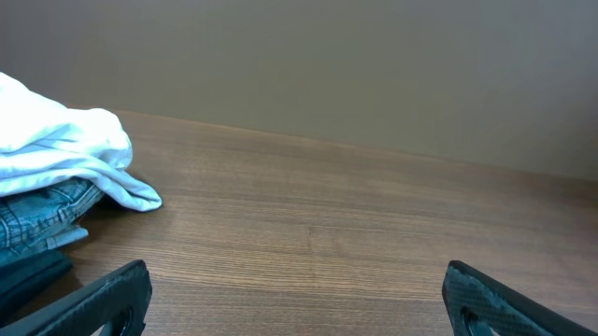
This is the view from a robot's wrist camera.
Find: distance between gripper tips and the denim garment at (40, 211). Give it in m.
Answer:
Approx. 0.258 m
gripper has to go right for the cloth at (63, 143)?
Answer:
No
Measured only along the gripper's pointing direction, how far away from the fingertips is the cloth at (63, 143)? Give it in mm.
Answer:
Approx. 173 mm
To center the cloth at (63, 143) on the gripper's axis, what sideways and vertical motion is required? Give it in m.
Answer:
0.206 m to the left; 0.023 m down
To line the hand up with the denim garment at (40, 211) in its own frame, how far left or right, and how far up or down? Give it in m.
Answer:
0.211 m to the left; 0.067 m down
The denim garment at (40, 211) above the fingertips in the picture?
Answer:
Yes
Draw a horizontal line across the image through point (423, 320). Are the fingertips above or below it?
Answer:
Above
